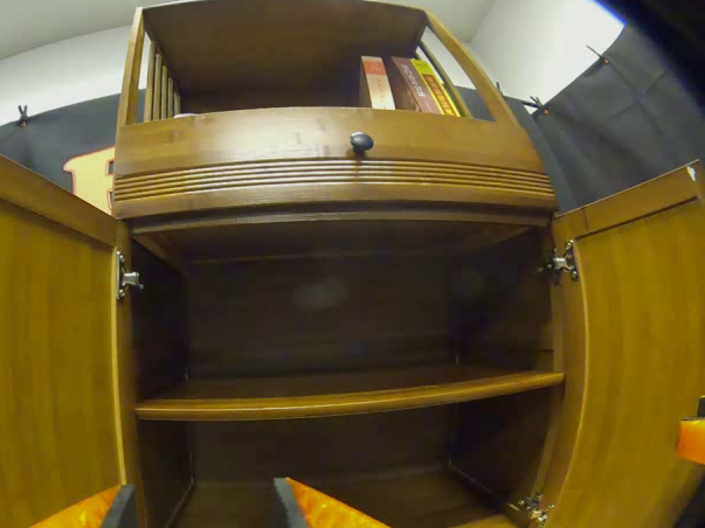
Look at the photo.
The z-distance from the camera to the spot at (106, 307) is 30 centimetres.
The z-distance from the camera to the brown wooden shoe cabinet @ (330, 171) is 41 centimetres.
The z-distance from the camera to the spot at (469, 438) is 69 centimetres.
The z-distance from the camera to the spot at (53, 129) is 87 centimetres.
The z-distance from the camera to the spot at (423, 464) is 73 centimetres.
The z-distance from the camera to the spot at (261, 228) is 43 centimetres.
